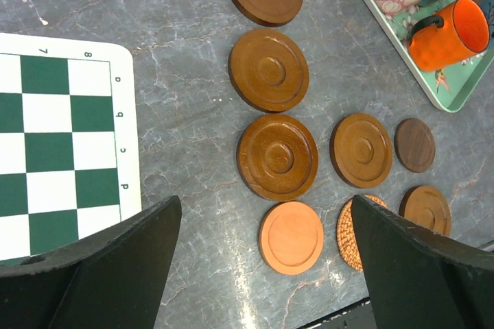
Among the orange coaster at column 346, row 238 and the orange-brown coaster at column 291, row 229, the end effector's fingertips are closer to the orange-brown coaster.
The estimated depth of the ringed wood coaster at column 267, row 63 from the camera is 15 inches.
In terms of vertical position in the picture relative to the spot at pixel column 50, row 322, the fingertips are further up.
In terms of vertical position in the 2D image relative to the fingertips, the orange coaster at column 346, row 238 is further down.
